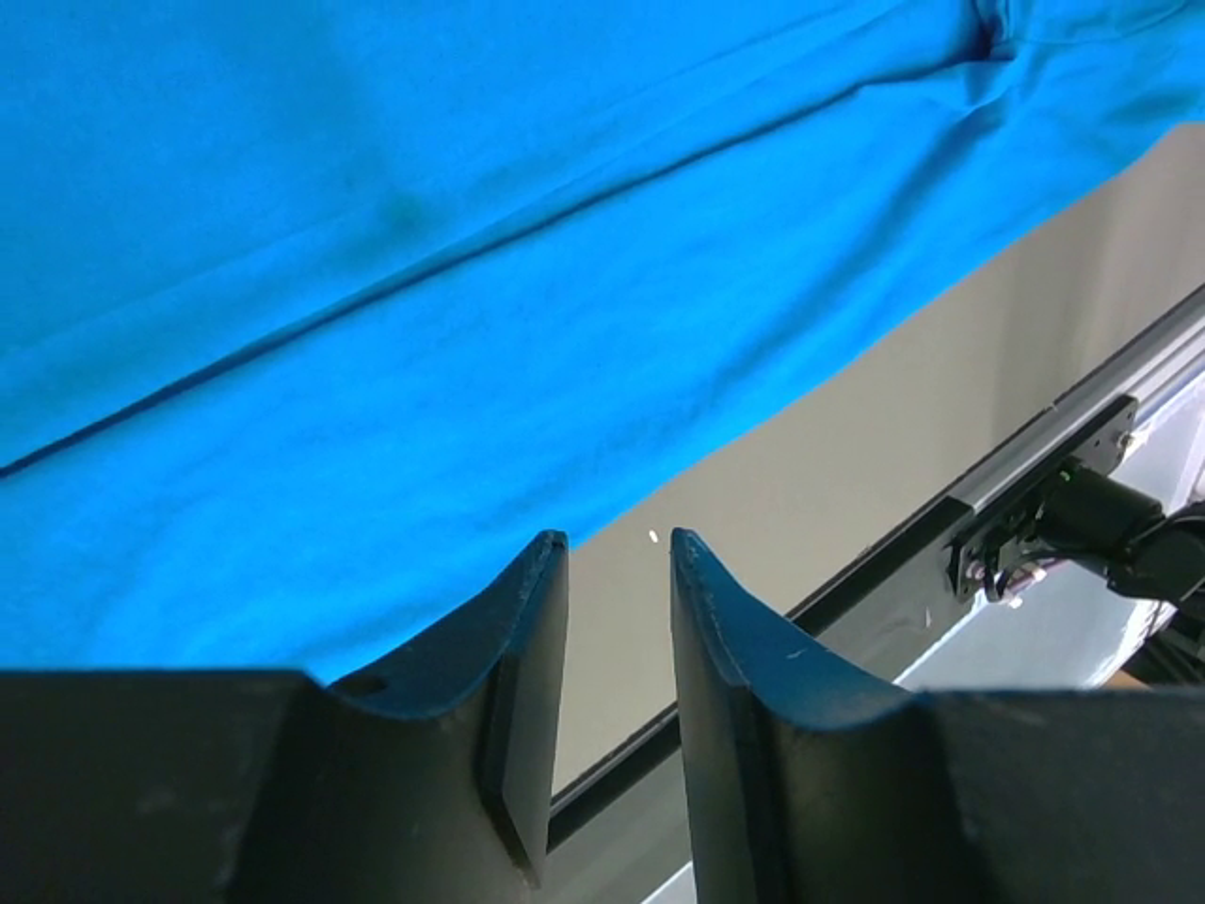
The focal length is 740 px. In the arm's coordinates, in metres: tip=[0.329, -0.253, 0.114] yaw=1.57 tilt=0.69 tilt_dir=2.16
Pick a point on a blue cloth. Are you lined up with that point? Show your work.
Blue cloth: pixel (471, 283)
Going straight down, the gripper lands at: (440, 392)
Gap right in the image ≈ 0.013 m
Gap up in the image ≈ 0.031 m
Image right, in the arm's axes = (cos(yaw), sin(yaw)) = (cos(1.57), sin(1.57)) = (0.001, 1.000)
Image up, in the arm's axes = (-sin(yaw), cos(yaw)) = (-1.000, 0.001)
Move = gap right × image right + gap up × image up = 0.013 × (0.001, 1.000) + 0.031 × (-1.000, 0.001) = (-0.031, 0.013) m
Goal = tip + move = (0.329, -0.253) + (-0.031, 0.013) = (0.298, -0.240) m
Length of the move = √((-0.031)² + 0.013²) = 0.034 m
Lined up (within 0.02 m)? 0.034 ≥ 0.02, so no
